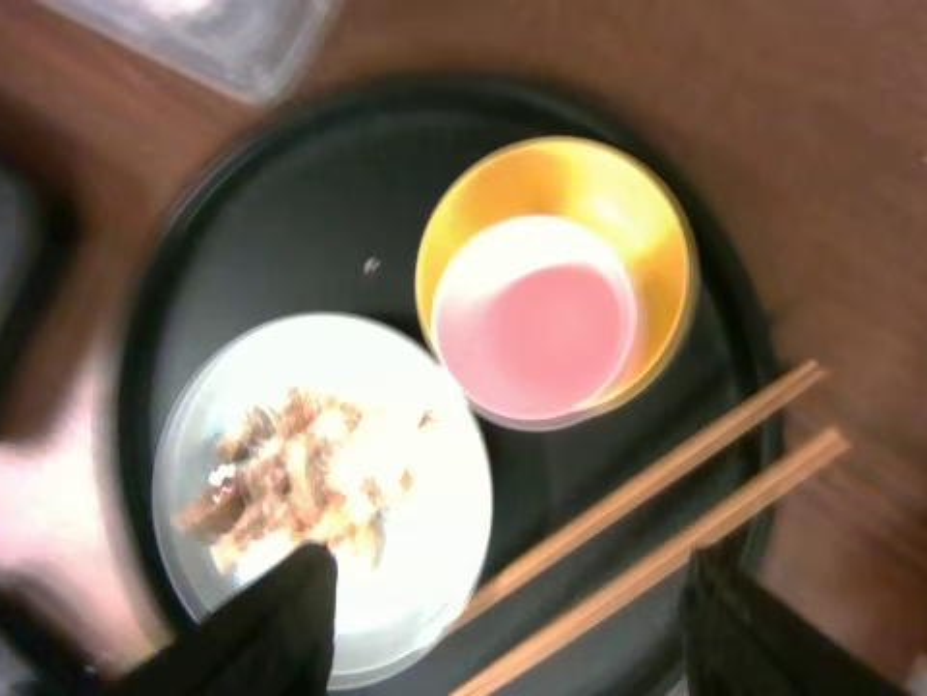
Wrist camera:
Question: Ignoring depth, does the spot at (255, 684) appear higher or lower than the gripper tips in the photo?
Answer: The spot at (255, 684) is lower in the photo.

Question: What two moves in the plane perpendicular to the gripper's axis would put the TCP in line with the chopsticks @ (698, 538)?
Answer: Move the gripper 9.1 cm to the right and 13.5 cm down.

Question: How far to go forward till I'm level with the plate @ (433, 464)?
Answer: About 19.8 cm, forward only.

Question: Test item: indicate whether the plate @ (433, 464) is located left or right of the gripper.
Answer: Left, that's it.

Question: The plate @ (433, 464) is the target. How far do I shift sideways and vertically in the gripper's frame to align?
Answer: In the tool frame, pointing the fingers straight at the plate @ (433, 464) calls for a shift of 3.8 cm to the left and 12.0 cm down.

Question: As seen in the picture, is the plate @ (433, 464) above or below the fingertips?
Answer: The plate @ (433, 464) appears above the fingertips in the picture.

